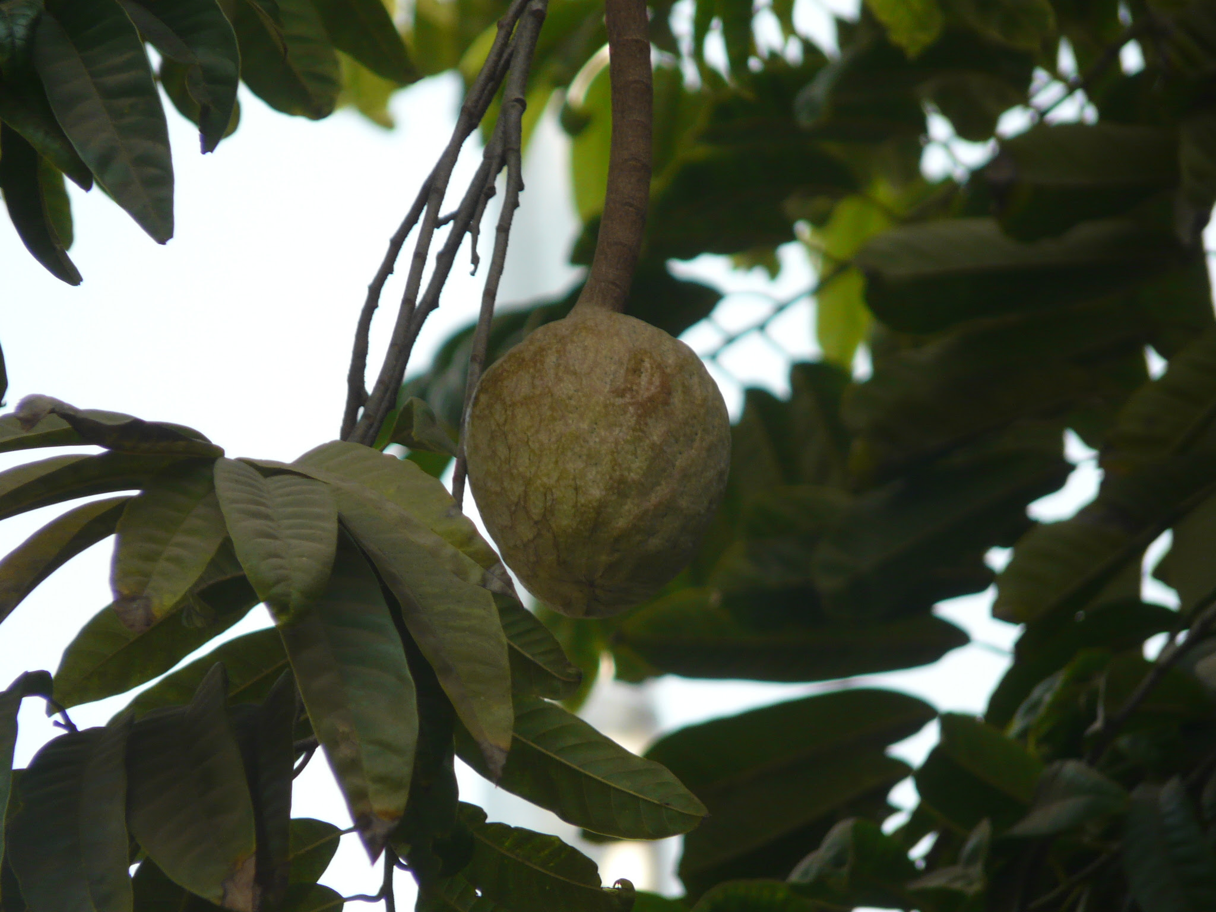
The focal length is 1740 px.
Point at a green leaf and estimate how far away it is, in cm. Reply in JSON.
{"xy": [777, 649], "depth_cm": 87.6}
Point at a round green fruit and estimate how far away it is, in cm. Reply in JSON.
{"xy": [597, 460], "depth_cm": 57.5}
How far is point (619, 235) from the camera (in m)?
0.632
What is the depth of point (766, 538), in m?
0.877
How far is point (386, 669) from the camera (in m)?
0.475
